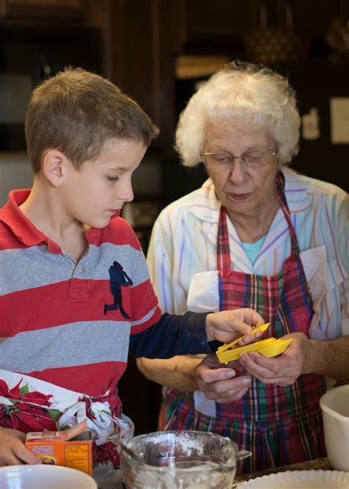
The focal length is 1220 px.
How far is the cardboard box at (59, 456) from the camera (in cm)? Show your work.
Edge pixels: (26, 446), (92, 456)
Actual size ≈ 8.0 cm
Size in pixels = √((92 - 26)² + (456 - 446)²) = 67 px
Distance = focal length · actual size / size in pixels = 1220 · 8.0 / 67 = 145.7 cm
